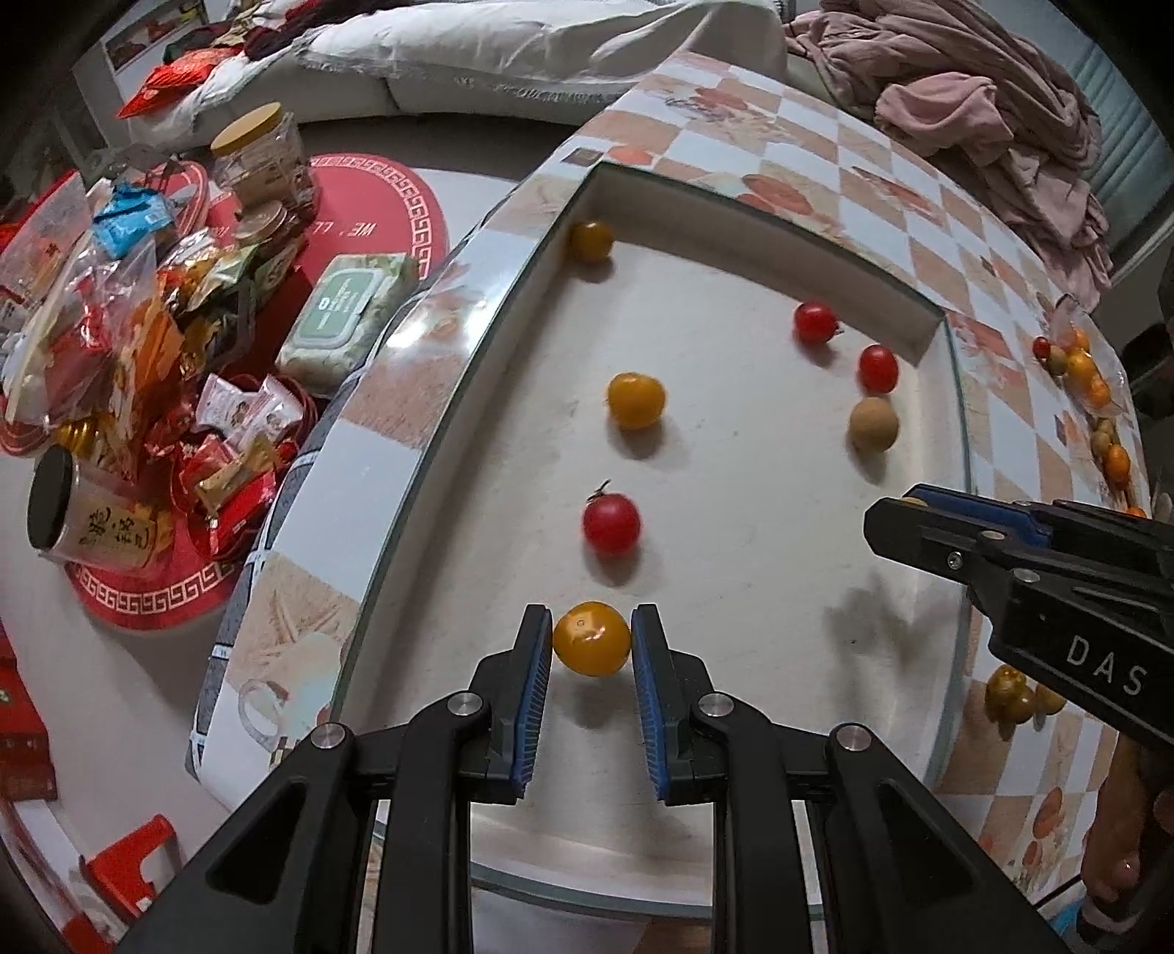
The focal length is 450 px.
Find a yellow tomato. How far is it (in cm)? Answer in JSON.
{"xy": [593, 637], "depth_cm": 11.8}
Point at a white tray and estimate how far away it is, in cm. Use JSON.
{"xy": [756, 564], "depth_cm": 16.1}
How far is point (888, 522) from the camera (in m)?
0.121
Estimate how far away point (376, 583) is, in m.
0.120
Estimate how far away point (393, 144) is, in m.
1.000
